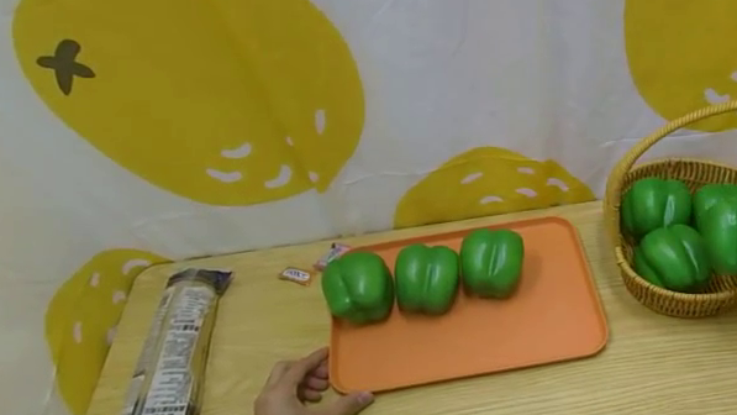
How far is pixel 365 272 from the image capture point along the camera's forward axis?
65.2 cm

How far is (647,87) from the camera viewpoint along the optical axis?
58.3 cm

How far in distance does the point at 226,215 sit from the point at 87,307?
0.619 ft

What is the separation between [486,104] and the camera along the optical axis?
24.73 inches

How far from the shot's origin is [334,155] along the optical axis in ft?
2.269

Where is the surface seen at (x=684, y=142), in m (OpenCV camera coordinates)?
(0.362, -0.087, 0.608)

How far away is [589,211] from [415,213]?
23.1 cm

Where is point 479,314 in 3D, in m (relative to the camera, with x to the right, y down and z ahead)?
(0.125, 0.136, 0.640)

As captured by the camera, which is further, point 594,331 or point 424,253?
point 424,253

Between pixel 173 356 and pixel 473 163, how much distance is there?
1.351 ft

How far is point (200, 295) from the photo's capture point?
0.740 meters

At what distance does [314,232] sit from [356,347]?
20.3 cm

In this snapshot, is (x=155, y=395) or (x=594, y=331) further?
(x=155, y=395)

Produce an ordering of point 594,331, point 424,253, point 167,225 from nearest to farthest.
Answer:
point 594,331 < point 424,253 < point 167,225

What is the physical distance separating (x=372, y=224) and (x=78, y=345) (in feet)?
1.169

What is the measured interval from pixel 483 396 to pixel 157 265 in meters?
0.488

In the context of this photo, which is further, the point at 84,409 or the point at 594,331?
the point at 84,409

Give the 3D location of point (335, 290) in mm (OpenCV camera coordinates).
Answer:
(-34, 100, 640)

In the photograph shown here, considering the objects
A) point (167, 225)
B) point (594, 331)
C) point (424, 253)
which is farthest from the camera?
point (167, 225)

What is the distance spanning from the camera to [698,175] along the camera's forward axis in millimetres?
631

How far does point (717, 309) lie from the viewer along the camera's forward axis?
52.9cm

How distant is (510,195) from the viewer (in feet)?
2.378

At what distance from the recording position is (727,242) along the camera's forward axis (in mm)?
461
